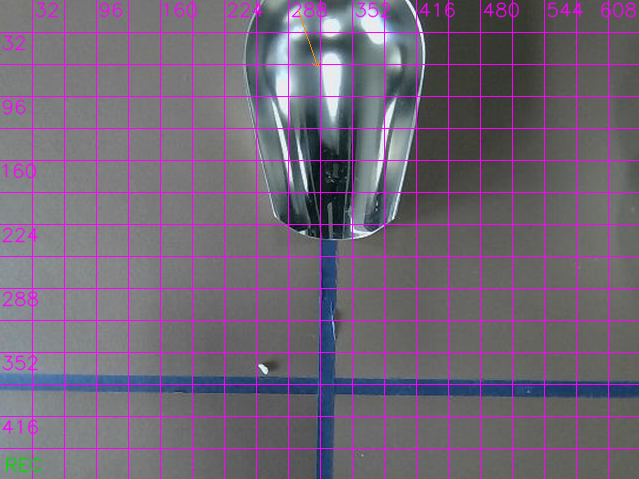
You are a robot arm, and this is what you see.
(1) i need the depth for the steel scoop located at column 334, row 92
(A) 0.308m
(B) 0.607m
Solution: A
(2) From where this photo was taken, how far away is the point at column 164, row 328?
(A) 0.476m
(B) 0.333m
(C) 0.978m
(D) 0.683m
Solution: B
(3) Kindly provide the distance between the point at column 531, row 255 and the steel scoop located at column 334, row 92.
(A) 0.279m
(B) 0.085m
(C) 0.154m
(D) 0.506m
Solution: C
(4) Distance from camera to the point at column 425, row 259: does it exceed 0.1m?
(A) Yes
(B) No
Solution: A
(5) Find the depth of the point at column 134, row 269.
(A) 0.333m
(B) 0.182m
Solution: A
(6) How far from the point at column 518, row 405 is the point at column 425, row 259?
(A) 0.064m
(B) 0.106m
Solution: B
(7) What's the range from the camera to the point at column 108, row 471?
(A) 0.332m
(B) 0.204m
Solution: A
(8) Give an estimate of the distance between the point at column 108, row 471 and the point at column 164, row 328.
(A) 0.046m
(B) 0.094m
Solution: B
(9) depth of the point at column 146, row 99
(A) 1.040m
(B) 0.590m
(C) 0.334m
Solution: C
